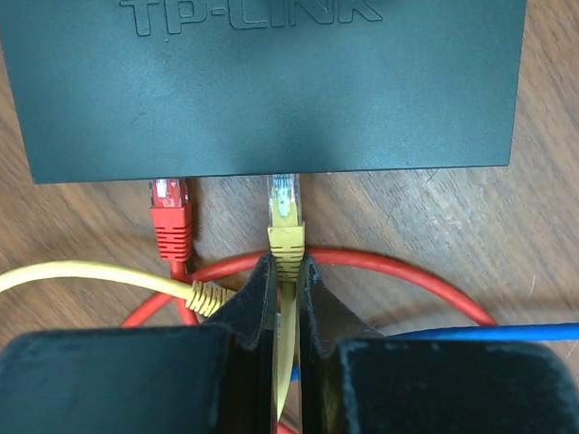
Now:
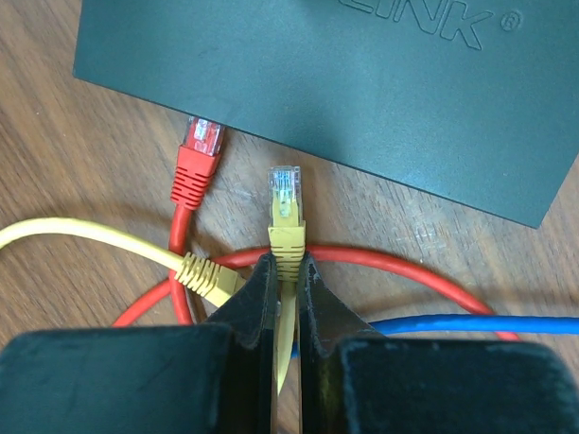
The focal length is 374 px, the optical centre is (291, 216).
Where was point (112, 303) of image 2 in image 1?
hidden
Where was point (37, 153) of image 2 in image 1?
out of view
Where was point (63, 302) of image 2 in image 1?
hidden
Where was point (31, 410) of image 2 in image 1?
on the gripper
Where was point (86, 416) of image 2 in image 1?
on the gripper
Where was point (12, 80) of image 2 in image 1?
out of view
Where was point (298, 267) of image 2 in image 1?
on the gripper
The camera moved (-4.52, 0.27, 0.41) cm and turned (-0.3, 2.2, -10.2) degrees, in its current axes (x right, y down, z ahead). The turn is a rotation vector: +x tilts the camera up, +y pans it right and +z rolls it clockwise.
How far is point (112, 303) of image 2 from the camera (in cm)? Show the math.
Same point in image 1: hidden, so can't triangulate
Estimated depth ≈ 16.7 cm
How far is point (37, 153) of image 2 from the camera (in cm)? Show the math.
Same point in image 1: out of view, so can't triangulate
Estimated depth ≈ 15.0 cm
